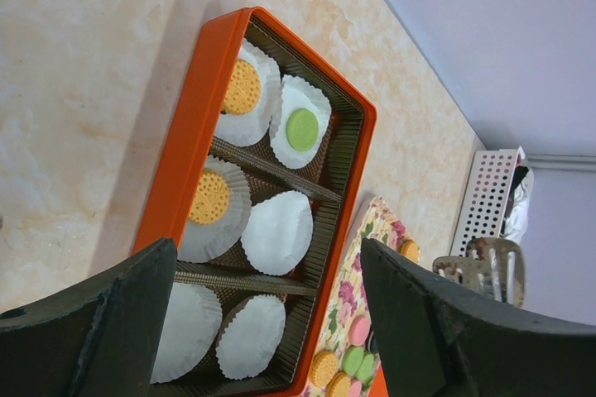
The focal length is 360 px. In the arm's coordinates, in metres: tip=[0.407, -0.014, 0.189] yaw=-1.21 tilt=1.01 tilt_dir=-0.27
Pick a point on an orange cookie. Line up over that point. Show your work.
Orange cookie: at (210, 202)
Spot straight below the gripper: (114, 204)
Error right in the picture ≈ 0.076 m
Error up in the picture ≈ -0.002 m
Picture right, in the arm's axes = (cos(yaw), sin(yaw)) = (cos(-1.21), sin(-1.21)) = (0.353, -0.936)
Picture up, in the arm's axes = (-sin(yaw), cos(yaw)) = (0.936, 0.353)
Move = error right * picture right + error up * picture up = 0.076 * (0.353, -0.936) + (-0.002) * (0.936, 0.353) = (0.025, -0.072) m
New position = tip + move = (0.407, -0.014) + (0.025, -0.072) = (0.432, -0.086) m
Length of the move = sqrt(0.025^2 + (-0.072)^2) = 0.076 m
Lined up to begin with (within 0.02 m)? 0.076 >= 0.02, so no
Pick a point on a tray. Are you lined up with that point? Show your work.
Tray: at (325, 169)
Spot straight below the gripper: (114, 204)
Error right in the picture ≈ 0.241 m
Error up in the picture ≈ 0.022 m
Picture right, in the arm's axes = (cos(yaw), sin(yaw)) = (cos(-1.21), sin(-1.21)) = (0.353, -0.936)
Picture up, in the arm's axes = (-sin(yaw), cos(yaw)) = (0.936, 0.353)
Move = error right * picture right + error up * picture up = 0.241 * (0.353, -0.936) + 0.022 * (0.936, 0.353) = (0.106, -0.218) m
New position = tip + move = (0.407, -0.014) + (0.106, -0.218) = (0.513, -0.232) m
Length of the move = sqrt(0.106^2 + (-0.218)^2) = 0.242 m
Lined up (within 0.02 m)? 0.242 >= 0.02, so no
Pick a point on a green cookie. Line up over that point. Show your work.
Green cookie: at (303, 124)
Spot straight below the gripper: (114, 204)
Error right in the picture ≈ 0.196 m
Error up in the picture ≈ 0.071 m
Picture right, in the arm's axes = (cos(yaw), sin(yaw)) = (cos(-1.21), sin(-1.21)) = (0.353, -0.936)
Picture up, in the arm's axes = (-sin(yaw), cos(yaw)) = (0.936, 0.353)
Move = error right * picture right + error up * picture up = 0.196 * (0.353, -0.936) + 0.071 * (0.936, 0.353) = (0.136, -0.158) m
New position = tip + move = (0.407, -0.014) + (0.136, -0.158) = (0.543, -0.172) m
Length of the move = sqrt(0.136^2 + (-0.158)^2) = 0.208 m
Lined up to begin with (within 0.02 m)? 0.208 >= 0.02, so no
